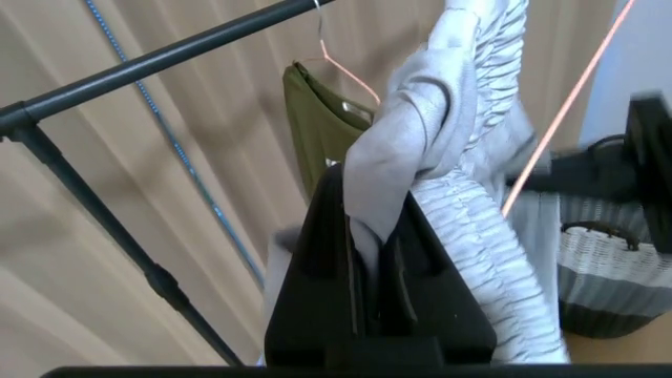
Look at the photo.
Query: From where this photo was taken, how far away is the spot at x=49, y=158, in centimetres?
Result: 37.7 centimetres.
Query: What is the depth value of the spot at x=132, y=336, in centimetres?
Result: 86.9 centimetres.
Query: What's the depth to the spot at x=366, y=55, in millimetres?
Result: 751 millimetres.
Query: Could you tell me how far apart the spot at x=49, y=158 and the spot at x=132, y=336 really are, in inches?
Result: 26.5 inches.
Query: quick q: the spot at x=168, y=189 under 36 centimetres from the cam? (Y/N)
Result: N.
